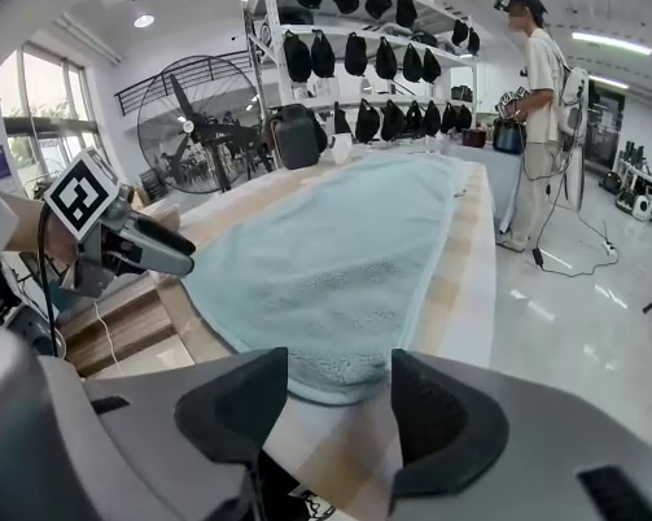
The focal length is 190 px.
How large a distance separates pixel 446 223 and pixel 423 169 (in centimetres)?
25.7

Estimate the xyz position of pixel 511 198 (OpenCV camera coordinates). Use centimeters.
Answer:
(129.5, -42.5, 99.3)

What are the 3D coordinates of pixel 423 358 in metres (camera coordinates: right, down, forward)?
(0.043, 0.045, 0.077)

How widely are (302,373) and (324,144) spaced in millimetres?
1141

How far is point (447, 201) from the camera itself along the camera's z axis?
26.5 centimetres

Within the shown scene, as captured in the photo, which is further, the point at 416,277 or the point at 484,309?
the point at 416,277

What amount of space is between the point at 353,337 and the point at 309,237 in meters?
0.153

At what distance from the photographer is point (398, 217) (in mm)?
251

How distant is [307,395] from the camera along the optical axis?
107 mm

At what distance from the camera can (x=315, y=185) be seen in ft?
1.344

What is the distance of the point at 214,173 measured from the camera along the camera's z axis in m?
1.087

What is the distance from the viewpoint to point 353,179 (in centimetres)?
40.4

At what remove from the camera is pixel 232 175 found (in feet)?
3.739

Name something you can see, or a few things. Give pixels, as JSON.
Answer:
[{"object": "person", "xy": [539, 93]}]

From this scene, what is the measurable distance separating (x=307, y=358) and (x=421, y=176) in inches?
15.73

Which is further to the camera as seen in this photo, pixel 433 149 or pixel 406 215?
pixel 433 149

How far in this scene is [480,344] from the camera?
4.12 inches

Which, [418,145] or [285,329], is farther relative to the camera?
[418,145]
